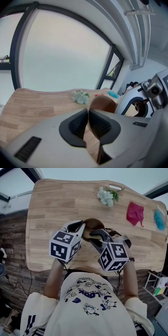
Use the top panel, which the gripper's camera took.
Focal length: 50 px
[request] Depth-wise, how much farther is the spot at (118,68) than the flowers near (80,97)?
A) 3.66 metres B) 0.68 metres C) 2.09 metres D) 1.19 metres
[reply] D
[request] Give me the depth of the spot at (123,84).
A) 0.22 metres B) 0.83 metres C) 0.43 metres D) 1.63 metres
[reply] D
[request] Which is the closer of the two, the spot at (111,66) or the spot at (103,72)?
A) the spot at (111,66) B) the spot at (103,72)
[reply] B
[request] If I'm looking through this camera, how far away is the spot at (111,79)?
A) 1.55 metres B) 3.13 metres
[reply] A
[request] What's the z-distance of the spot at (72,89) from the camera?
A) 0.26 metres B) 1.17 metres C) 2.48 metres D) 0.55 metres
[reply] D
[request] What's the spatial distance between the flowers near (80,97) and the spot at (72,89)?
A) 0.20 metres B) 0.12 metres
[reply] A
